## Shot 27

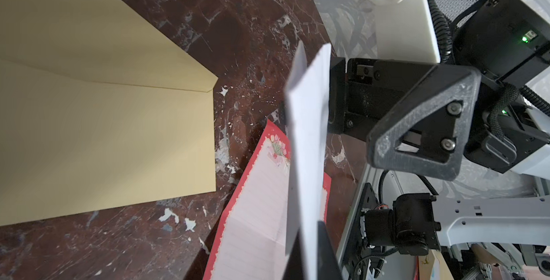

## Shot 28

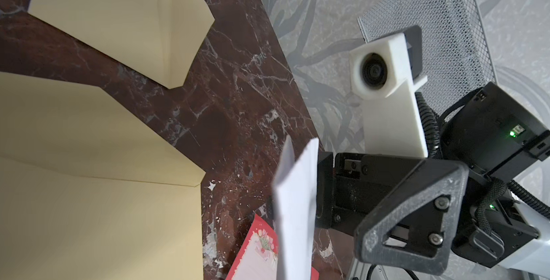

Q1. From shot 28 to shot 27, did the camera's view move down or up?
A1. down

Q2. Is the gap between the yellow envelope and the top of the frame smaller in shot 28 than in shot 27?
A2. no

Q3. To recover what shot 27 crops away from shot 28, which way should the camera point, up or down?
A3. up

